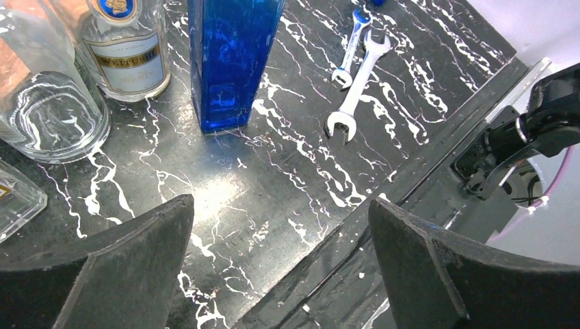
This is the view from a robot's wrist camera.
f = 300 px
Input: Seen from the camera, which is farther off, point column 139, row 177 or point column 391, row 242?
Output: point column 139, row 177
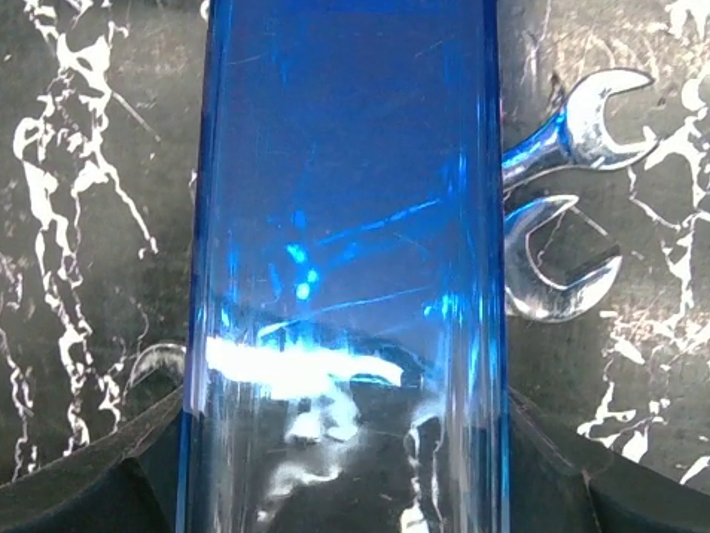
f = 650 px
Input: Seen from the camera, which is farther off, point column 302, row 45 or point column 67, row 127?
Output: point column 67, row 127
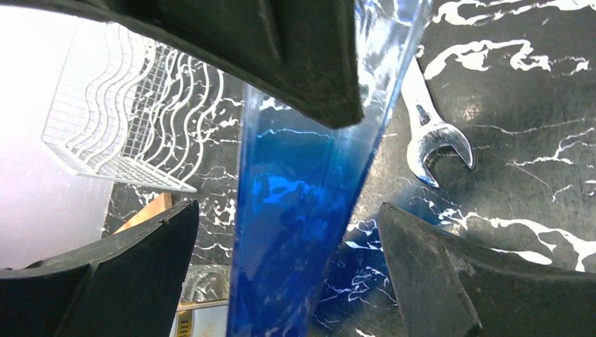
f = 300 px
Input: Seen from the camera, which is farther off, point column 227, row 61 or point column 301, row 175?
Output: point column 301, row 175
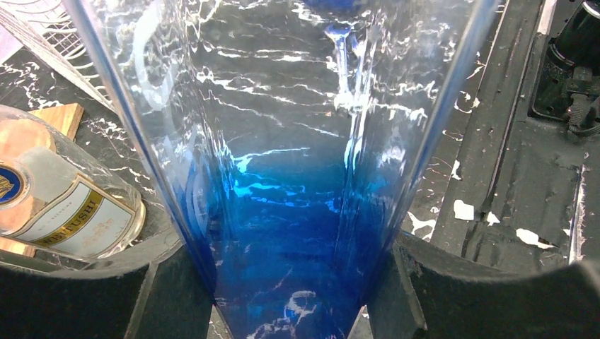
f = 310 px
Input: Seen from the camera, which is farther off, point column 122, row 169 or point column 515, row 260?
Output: point column 122, row 169
